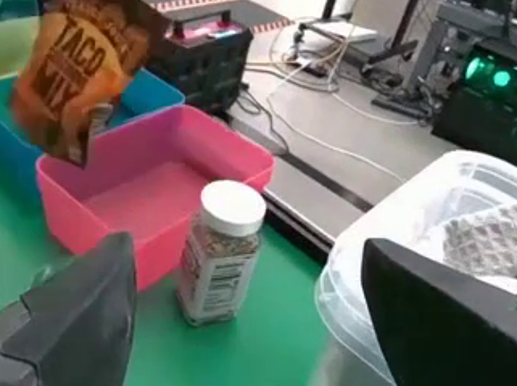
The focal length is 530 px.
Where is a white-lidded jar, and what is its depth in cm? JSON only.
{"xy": [221, 250], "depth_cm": 35.5}
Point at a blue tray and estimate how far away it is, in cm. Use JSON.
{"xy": [150, 94], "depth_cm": 58.6}
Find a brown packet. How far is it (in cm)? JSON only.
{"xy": [99, 32], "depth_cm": 29.2}
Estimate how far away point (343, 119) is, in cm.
266.2
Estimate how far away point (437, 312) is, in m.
0.08
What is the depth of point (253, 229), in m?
0.35
